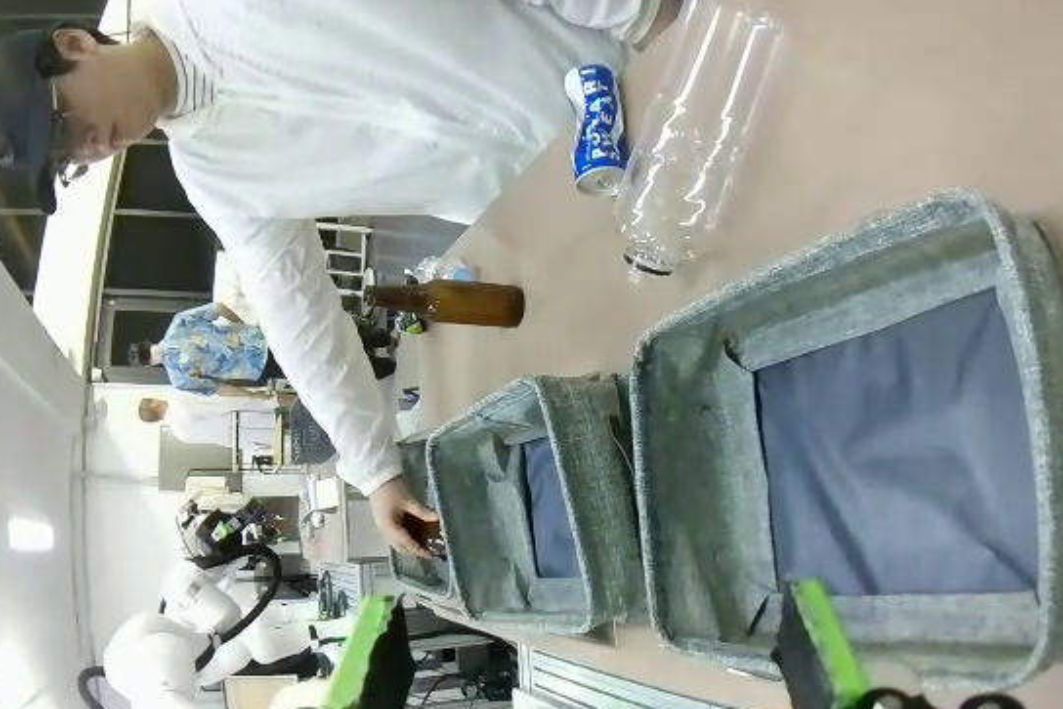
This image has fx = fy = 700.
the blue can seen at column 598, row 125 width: 4.5 centimeters
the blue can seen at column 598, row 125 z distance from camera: 63.5 centimeters
